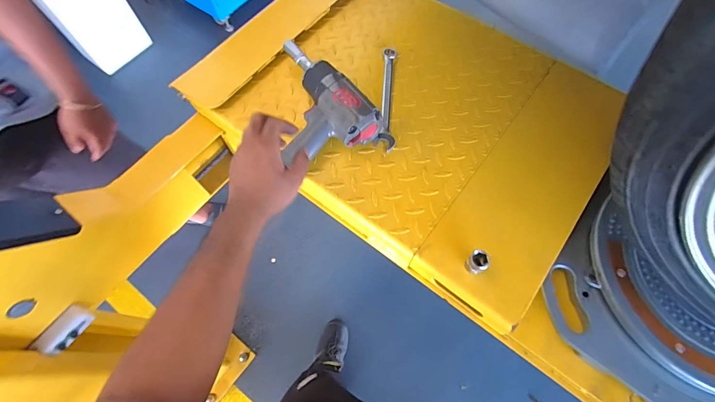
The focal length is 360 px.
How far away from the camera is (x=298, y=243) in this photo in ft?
5.037

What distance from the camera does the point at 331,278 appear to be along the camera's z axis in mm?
1515

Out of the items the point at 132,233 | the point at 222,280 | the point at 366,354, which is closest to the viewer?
the point at 222,280

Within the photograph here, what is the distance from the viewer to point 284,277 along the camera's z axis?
59.51 inches

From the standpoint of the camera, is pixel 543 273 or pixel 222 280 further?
pixel 543 273

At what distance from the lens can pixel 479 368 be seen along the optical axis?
135.3 centimetres

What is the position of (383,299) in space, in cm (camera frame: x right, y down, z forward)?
(10.9, 40.8, 148.2)

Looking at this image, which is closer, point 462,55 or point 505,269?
point 505,269

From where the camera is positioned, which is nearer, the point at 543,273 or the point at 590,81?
the point at 543,273

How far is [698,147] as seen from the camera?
29.0cm

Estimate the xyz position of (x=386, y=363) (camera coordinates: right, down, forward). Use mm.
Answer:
(119, 660, 1455)

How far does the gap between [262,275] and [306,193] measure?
96.6cm

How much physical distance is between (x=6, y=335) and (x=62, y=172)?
48.5cm

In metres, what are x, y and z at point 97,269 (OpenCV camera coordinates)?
(-0.468, 0.123, 0.648)

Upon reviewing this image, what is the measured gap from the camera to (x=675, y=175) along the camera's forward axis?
1.053ft

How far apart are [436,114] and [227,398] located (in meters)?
1.273

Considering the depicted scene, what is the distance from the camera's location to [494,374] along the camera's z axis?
4.371 feet

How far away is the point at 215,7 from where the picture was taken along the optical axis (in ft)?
6.974

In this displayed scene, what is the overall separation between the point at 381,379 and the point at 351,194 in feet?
3.721

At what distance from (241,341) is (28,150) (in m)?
0.921

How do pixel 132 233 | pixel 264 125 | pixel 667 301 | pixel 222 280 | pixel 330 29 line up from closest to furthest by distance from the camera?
pixel 222 280 < pixel 264 125 < pixel 667 301 < pixel 132 233 < pixel 330 29

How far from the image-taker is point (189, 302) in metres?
0.368
